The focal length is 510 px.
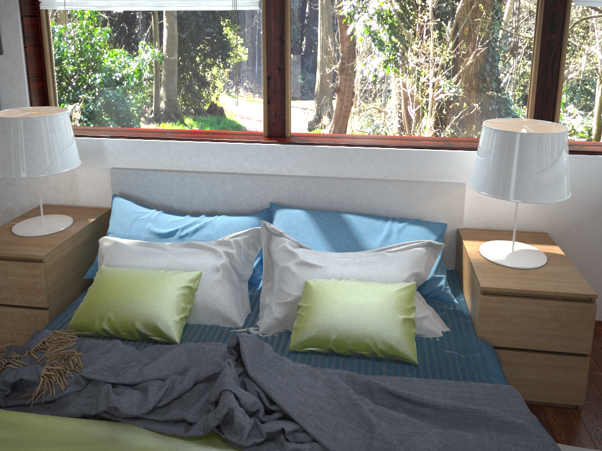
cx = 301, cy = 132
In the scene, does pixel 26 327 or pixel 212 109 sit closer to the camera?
pixel 26 327

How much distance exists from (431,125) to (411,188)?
1.16 feet

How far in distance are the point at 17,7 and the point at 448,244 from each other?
257cm

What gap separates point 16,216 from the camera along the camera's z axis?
298cm

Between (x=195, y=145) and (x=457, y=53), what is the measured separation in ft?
4.71

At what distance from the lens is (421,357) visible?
6.26 feet

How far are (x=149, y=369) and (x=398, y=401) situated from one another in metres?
0.78

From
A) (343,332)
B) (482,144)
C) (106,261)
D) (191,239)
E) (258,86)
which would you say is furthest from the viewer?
(258,86)

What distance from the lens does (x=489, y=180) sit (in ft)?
6.92

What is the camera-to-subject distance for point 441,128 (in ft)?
8.73

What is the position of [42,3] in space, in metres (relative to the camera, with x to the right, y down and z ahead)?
(-1.42, -0.71, 2.81)

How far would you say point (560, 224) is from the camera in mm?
2533

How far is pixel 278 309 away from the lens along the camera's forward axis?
207 centimetres

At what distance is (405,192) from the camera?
2.58m

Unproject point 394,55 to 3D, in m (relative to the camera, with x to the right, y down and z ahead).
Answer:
(0.48, -0.39, 2.62)

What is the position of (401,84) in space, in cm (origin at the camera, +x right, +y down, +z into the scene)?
(52, -25, 265)

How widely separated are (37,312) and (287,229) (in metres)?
1.19

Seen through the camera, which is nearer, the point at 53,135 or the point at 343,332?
the point at 343,332

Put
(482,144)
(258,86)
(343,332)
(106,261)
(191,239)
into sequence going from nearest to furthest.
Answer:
(343,332) < (482,144) < (106,261) < (191,239) < (258,86)

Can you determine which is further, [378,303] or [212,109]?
[212,109]

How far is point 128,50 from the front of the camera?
2825 millimetres

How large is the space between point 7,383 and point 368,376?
3.85 ft

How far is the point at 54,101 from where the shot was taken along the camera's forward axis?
2.95 meters
